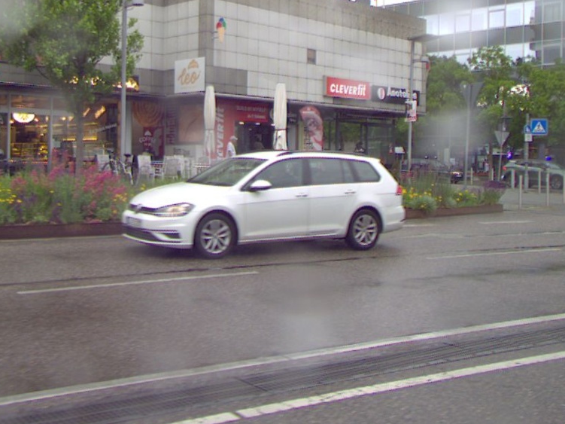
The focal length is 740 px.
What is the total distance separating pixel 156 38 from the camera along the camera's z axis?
28.0 m

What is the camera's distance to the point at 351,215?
11.5 metres

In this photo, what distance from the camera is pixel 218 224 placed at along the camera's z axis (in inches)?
398

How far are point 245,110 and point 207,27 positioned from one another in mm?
4333

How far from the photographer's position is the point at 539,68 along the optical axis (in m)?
60.6

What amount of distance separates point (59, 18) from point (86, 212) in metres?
10.6

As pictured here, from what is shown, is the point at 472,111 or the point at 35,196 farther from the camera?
the point at 472,111

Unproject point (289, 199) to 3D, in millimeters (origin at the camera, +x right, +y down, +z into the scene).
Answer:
(75, -174, 10791)

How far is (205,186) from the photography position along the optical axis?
404 inches

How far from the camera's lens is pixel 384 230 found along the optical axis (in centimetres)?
1195

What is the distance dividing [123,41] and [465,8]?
54.7m

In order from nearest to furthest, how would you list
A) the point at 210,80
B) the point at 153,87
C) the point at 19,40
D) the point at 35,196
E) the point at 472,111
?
the point at 35,196 < the point at 19,40 < the point at 210,80 < the point at 153,87 < the point at 472,111

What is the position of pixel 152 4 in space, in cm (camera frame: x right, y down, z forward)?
(-502, -767, 2773)

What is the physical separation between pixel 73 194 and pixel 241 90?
55.5ft

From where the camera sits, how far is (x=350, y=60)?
33.6 metres

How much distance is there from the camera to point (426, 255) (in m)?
10.4

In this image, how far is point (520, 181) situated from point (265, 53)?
12031mm

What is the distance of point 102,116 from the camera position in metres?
29.1

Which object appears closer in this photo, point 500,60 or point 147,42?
point 147,42

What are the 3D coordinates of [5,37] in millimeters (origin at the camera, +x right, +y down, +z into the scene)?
(-8322, -5023, 21158)

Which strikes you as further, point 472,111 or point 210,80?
point 472,111

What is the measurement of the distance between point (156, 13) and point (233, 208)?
1957cm

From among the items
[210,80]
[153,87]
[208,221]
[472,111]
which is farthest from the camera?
[472,111]
